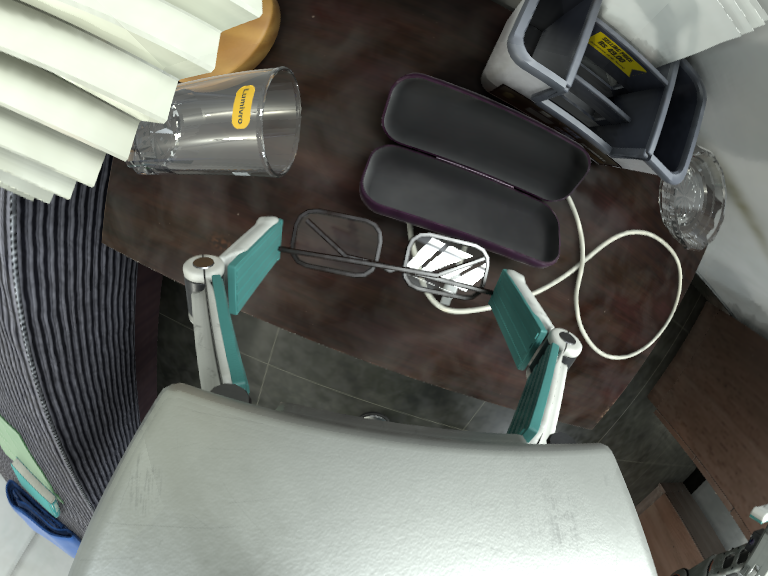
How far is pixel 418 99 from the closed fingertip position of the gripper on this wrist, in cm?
11.5

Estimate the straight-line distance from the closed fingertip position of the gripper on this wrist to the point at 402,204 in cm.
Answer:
5.7

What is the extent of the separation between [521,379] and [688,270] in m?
0.23

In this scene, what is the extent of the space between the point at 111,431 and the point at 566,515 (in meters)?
0.80

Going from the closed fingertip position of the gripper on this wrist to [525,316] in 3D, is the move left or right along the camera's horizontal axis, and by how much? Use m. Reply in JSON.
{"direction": "right", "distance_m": 0.062}

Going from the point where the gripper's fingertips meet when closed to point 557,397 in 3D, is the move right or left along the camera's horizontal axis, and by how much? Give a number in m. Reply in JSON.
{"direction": "right", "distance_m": 0.059}

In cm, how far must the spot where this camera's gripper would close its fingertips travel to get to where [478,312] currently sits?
12.4

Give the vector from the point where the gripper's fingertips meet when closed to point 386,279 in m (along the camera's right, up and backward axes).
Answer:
(-0.002, -0.004, -0.083)

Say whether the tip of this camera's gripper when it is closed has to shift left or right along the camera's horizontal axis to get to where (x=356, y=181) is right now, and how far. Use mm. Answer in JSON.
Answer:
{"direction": "left", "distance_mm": 24}

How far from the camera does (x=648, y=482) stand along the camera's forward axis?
113.5 cm

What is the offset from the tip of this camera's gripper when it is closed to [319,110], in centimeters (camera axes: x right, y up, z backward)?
(-5.1, 11.8, -3.7)

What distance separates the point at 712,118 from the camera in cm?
14.0

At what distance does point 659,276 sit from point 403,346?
10.80 inches

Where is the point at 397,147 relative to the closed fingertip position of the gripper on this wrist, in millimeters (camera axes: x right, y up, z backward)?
(5, 84, -34)

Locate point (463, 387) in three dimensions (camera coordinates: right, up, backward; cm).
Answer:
(7.5, -9.4, -29.3)

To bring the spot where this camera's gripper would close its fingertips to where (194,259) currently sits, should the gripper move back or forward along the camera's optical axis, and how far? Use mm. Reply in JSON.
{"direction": "back", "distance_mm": 59}

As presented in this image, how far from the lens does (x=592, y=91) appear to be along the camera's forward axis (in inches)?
5.82

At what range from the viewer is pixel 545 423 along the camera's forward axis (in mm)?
83

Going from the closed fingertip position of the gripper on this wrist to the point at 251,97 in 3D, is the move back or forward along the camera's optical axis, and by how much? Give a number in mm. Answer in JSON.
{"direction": "back", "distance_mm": 28}

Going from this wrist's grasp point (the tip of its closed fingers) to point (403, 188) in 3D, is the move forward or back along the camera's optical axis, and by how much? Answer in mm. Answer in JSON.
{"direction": "forward", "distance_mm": 40}
